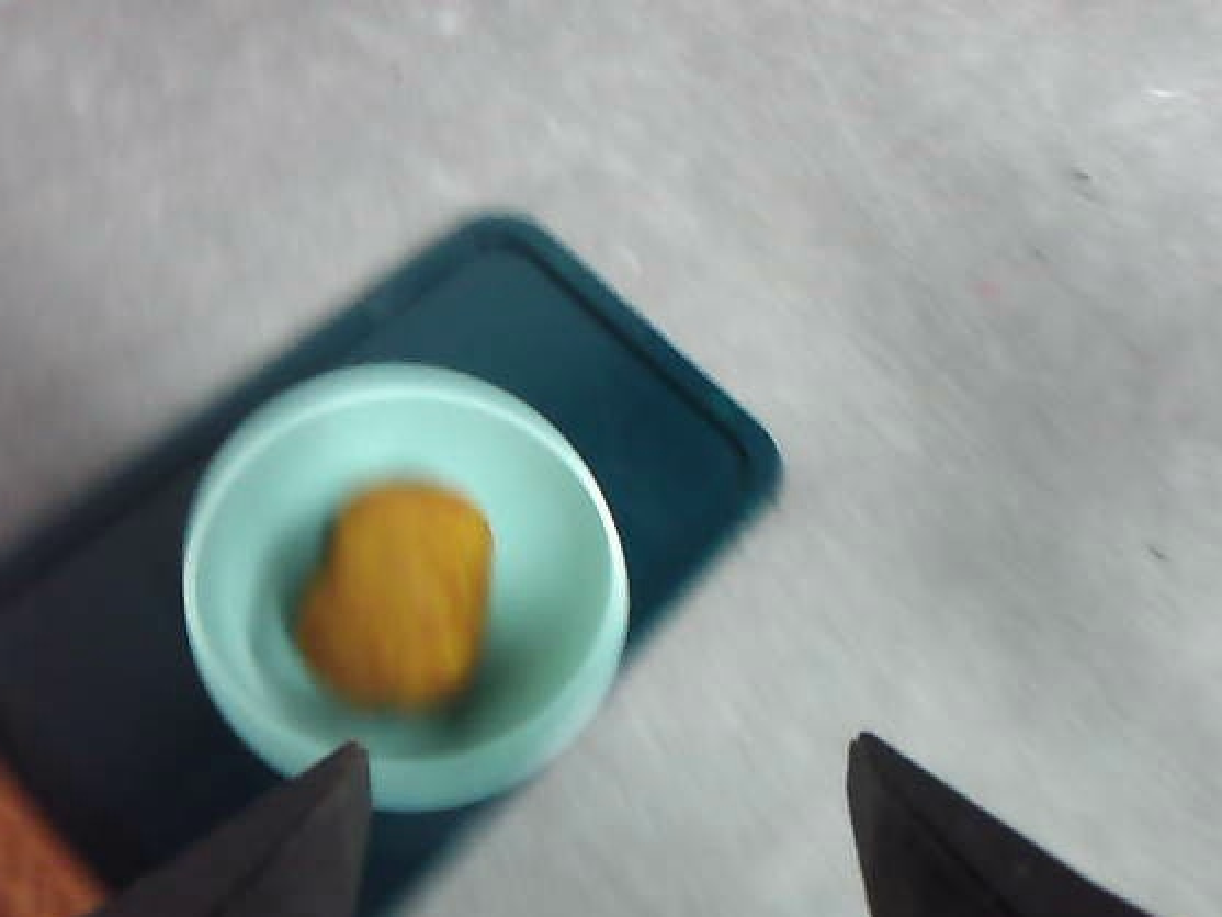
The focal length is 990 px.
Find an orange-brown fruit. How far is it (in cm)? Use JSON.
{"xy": [402, 595], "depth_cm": 29.6}
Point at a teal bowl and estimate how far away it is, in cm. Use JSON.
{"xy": [558, 551], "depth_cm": 31.7}
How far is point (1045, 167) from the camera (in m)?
0.484
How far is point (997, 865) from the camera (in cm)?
8.9
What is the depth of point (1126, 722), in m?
0.375
